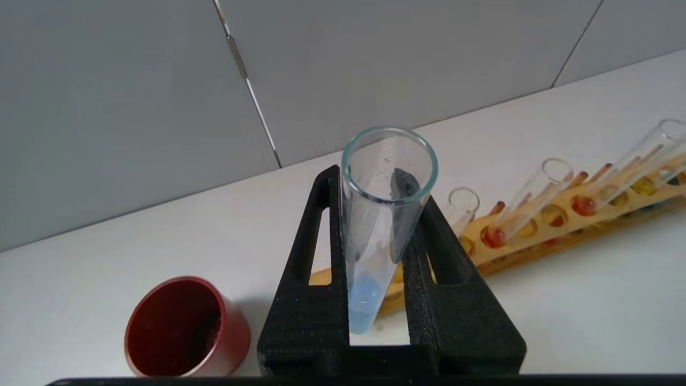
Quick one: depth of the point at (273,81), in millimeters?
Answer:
Roughly 349 millimeters
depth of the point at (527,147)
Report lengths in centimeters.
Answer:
Roughly 45.5 centimeters
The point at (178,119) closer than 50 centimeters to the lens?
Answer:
Yes
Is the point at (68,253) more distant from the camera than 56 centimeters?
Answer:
No
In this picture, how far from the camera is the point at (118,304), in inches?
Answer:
Roughly 15.2 inches
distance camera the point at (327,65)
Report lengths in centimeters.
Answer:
Roughly 35.3 centimeters
